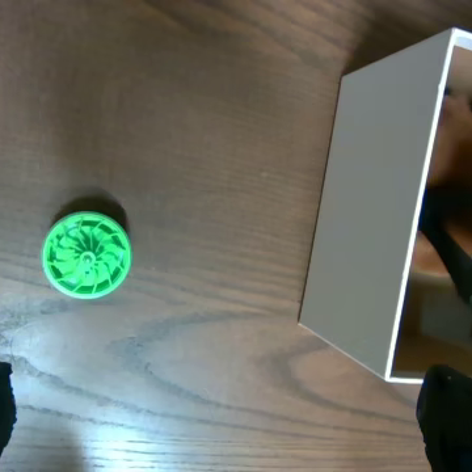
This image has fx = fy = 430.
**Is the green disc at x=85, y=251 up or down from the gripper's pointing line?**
down

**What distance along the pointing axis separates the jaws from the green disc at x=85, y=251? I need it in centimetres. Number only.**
14.9

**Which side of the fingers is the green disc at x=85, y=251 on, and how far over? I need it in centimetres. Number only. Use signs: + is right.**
-7.2

